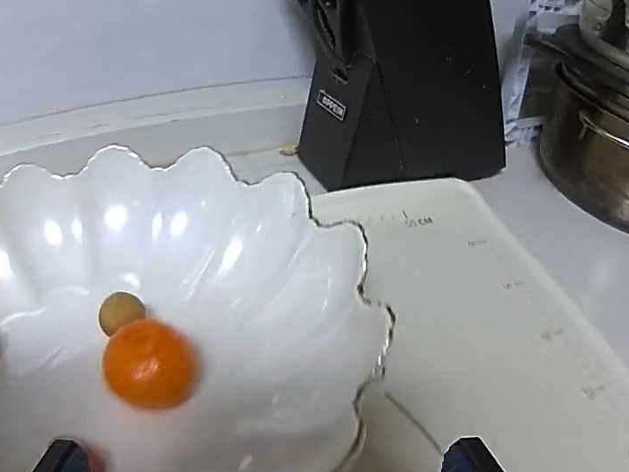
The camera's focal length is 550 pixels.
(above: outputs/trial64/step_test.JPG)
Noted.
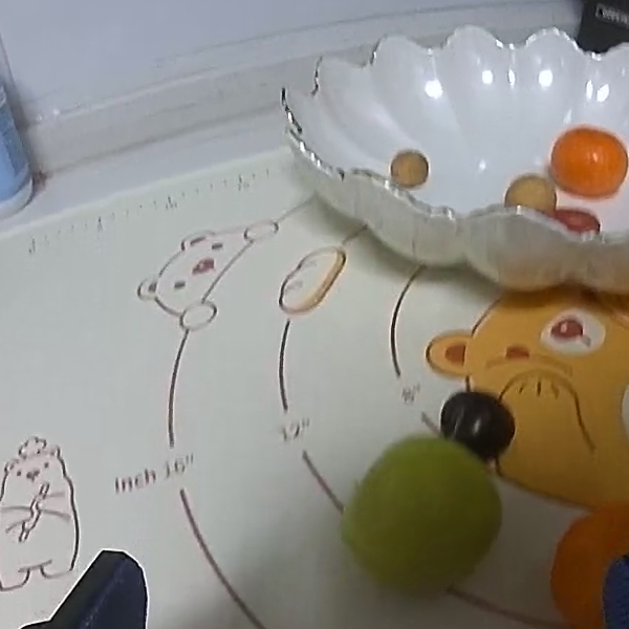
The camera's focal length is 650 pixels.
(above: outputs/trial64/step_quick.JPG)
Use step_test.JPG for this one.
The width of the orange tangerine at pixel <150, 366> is 0.05 m.
